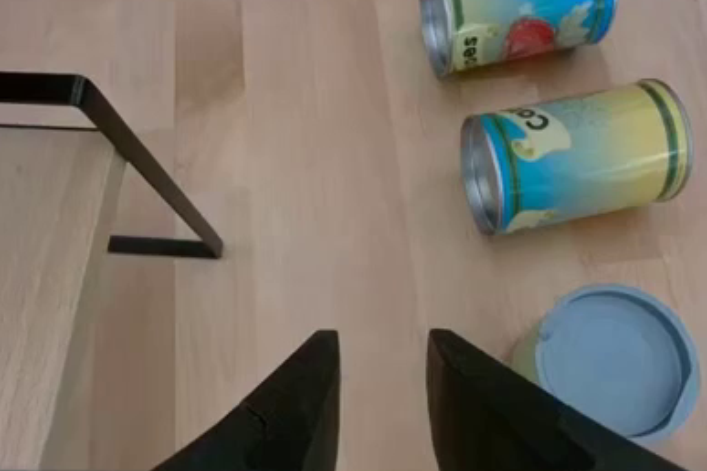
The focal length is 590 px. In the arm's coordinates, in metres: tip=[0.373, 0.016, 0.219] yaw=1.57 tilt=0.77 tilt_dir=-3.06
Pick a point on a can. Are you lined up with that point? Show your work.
Can: pixel (569, 159)
Spot straight below the gripper: (379, 457)
Error right in the image ≈ 0.099 m
Error up in the image ≈ 0.132 m
Image right, in the arm's axes = (cos(yaw), sin(yaw)) = (cos(1.57), sin(1.57)) = (0.001, 1.000)
Image up, in the arm's axes = (-sin(yaw), cos(yaw)) = (-1.000, 0.001)
Move = error right × image right + error up × image up = 0.099 × (0.001, 1.000) + 0.132 × (-1.000, 0.001) = (-0.132, 0.099) m
New position = tip + move = (0.373, 0.016) + (-0.132, 0.099) = (0.241, 0.115) m
Distance to move = √((-0.132)² + 0.099²) = 0.165 m
Lined up (within 0.02 m)? 0.165 ≥ 0.02, so no
